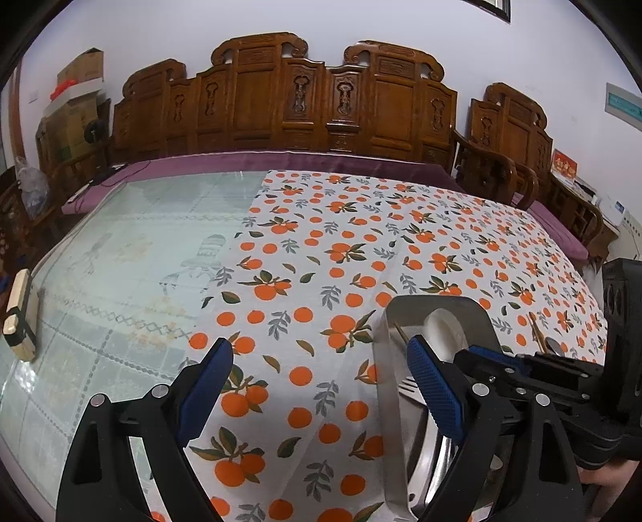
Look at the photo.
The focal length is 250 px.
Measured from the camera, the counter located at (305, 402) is 20.3 centimetres away.
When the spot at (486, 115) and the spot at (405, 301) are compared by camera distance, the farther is the spot at (486, 115).
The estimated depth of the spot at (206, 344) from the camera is 23.7 centimetres.
